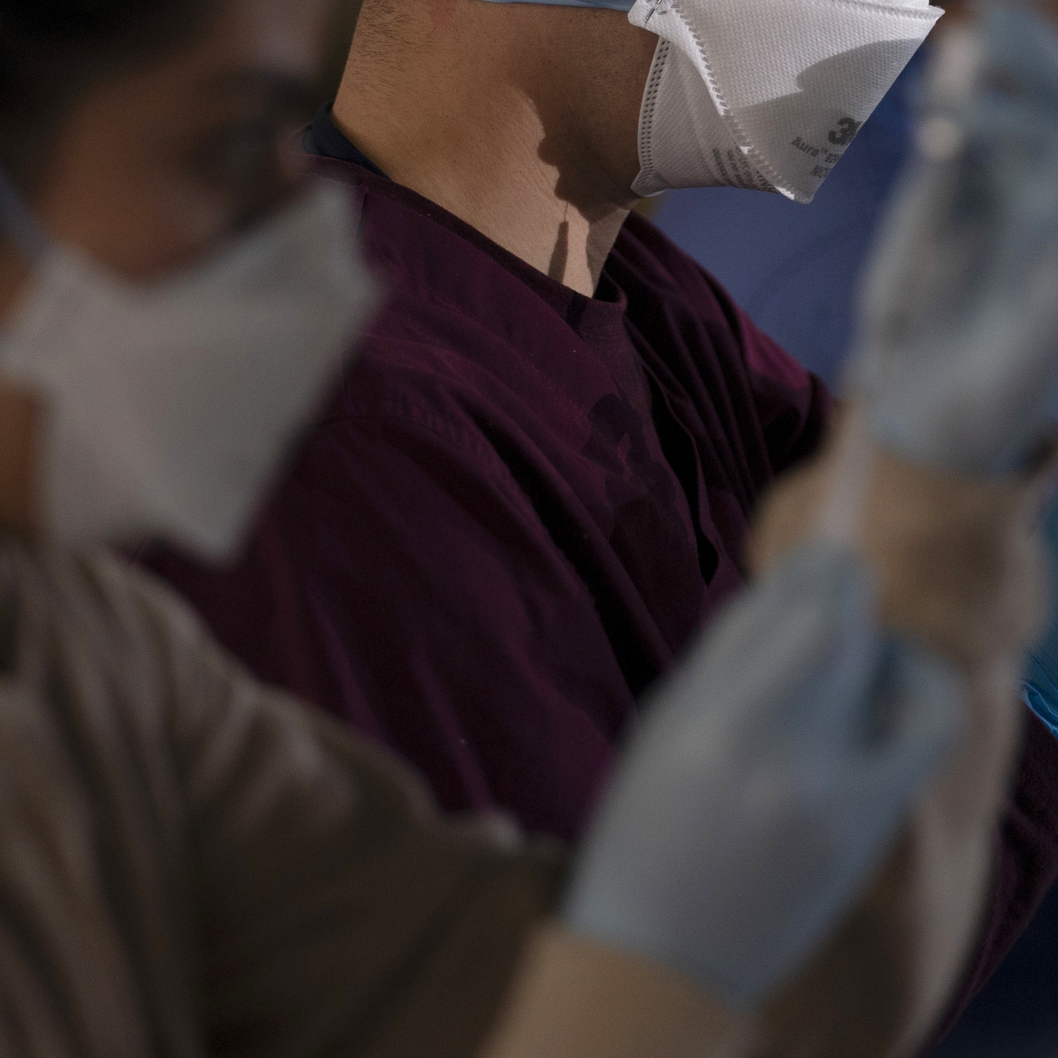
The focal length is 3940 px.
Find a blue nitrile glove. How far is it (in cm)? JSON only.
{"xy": [995, 245], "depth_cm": 114.8}
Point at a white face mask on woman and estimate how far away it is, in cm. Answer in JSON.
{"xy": [79, 325], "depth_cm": 117.9}
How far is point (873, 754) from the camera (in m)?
1.13
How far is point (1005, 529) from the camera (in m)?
1.15
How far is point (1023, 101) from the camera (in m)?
1.15
